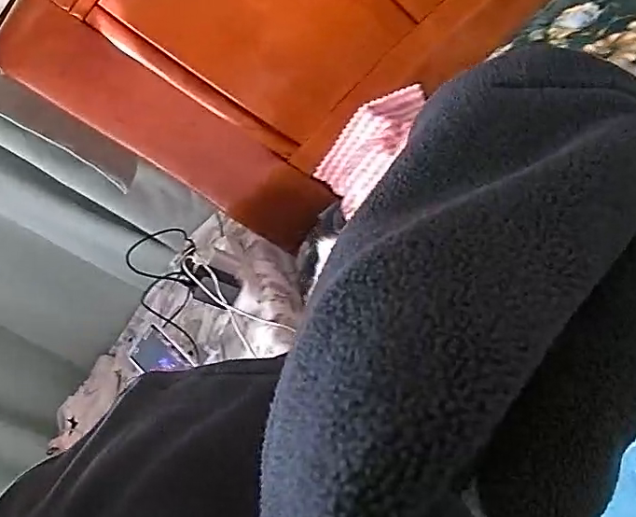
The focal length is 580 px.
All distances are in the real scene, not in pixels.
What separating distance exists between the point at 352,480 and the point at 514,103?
7.9 centimetres

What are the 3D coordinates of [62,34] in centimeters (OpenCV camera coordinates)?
(-36.7, -32.8, 71.8)

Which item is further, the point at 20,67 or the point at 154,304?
the point at 154,304

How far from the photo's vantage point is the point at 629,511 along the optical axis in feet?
1.29

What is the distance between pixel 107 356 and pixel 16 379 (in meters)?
0.22

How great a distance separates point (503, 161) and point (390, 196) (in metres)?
0.02

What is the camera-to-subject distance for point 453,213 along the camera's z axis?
0.296ft

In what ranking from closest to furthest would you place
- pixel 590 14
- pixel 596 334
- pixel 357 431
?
pixel 357 431 → pixel 596 334 → pixel 590 14

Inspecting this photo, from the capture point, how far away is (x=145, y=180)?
1010mm

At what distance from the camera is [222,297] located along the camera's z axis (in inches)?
32.67

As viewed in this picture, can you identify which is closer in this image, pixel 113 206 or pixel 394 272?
pixel 394 272

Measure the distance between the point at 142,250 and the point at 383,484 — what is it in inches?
42.49

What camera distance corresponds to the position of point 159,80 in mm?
780

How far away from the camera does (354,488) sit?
0.225 feet

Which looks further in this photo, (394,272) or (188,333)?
(188,333)

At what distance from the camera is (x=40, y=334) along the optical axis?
1.15 m

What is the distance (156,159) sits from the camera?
851 mm

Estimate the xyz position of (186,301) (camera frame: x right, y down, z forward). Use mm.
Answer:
(-226, 68, 962)

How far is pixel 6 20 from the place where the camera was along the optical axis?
0.69 meters

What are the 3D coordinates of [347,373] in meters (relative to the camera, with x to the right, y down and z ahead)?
(0.004, 0.016, 0.078)

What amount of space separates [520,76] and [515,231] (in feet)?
0.15

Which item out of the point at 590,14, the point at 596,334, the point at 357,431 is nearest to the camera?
the point at 357,431
